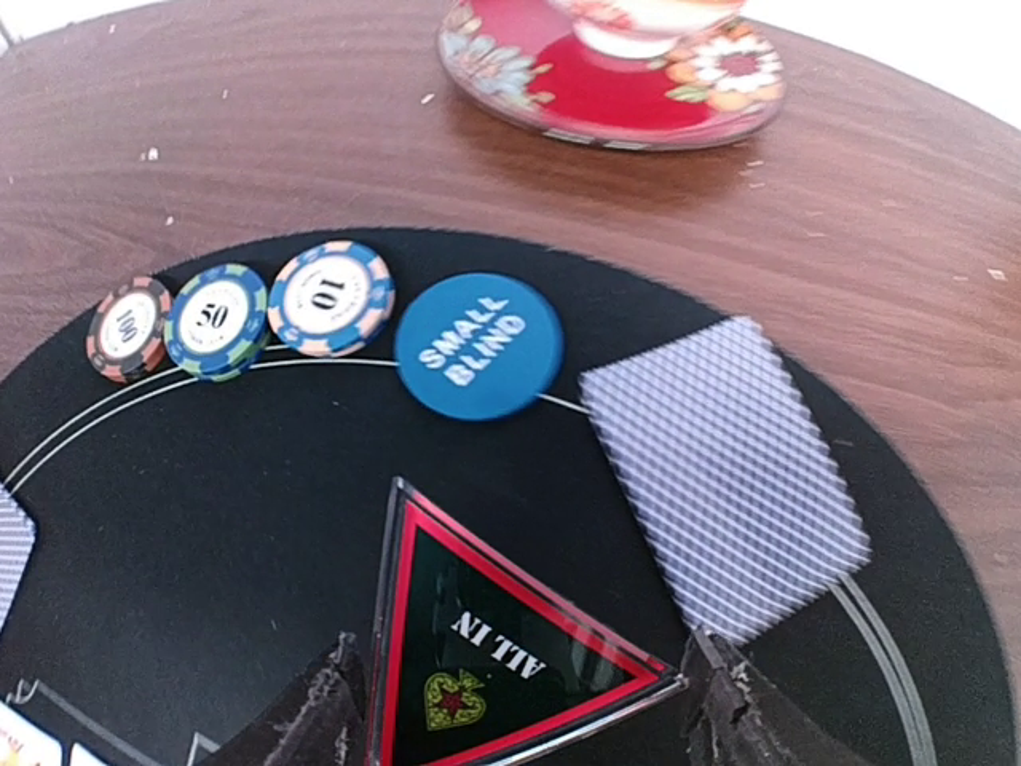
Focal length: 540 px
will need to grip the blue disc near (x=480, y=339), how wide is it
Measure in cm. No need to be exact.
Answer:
About 5 centimetres across.
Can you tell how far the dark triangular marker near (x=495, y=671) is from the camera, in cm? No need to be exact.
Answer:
Approximately 9 centimetres.
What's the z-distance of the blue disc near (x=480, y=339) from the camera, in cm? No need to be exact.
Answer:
16 centimetres or so.
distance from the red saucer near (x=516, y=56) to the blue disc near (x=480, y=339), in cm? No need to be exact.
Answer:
Looks like 15 centimetres.
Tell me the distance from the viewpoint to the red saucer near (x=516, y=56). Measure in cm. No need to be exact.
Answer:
Roughly 22 centimetres from the viewpoint.
